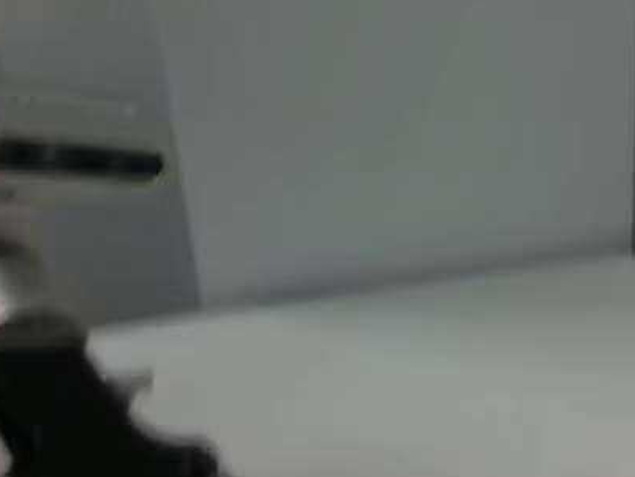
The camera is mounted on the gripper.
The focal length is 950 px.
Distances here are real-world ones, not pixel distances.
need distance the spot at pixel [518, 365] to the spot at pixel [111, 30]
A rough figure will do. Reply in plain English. Measured in 3D, the distance from the spot at pixel [518, 365] to the spot at pixel [111, 30] is 52cm.
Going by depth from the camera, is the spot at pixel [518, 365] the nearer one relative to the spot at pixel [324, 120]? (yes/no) Yes
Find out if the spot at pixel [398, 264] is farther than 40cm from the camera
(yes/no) Yes
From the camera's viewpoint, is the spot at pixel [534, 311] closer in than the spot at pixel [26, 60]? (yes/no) Yes
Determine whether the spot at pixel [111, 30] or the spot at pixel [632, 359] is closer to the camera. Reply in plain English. Between the spot at pixel [111, 30] and the spot at pixel [632, 359], the lens is nearest to the spot at pixel [632, 359].
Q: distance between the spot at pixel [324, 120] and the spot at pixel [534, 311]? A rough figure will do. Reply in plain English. Straight-line distance, the spot at pixel [324, 120] to the spot at pixel [534, 311]: 24cm.
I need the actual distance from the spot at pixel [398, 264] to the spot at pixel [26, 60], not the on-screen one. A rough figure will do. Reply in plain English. Measured point to point, the spot at pixel [398, 264] and the spot at pixel [26, 60] are 40cm apart.
